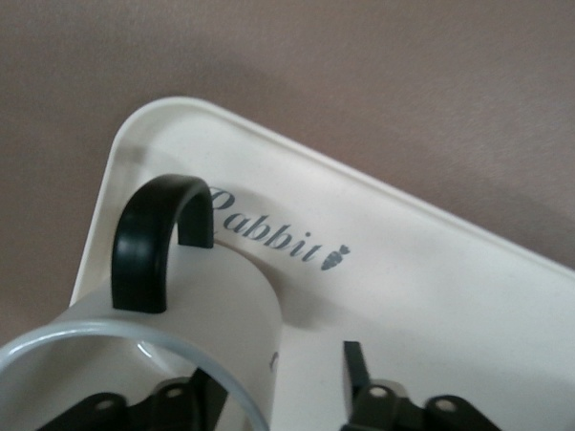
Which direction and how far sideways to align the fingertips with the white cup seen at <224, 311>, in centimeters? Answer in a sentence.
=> The lateral move that lines the hand up with the white cup seen at <224, 311> is 1.8 centimeters left.
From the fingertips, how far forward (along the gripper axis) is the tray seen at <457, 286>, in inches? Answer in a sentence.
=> In the gripper's forward direction, the gap from the tips to the tray seen at <457, 286> measures 1.0 inches.
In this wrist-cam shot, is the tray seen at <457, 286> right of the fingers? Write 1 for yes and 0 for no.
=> 1
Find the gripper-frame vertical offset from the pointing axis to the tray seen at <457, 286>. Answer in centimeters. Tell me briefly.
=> Move 3.4 centimeters up.
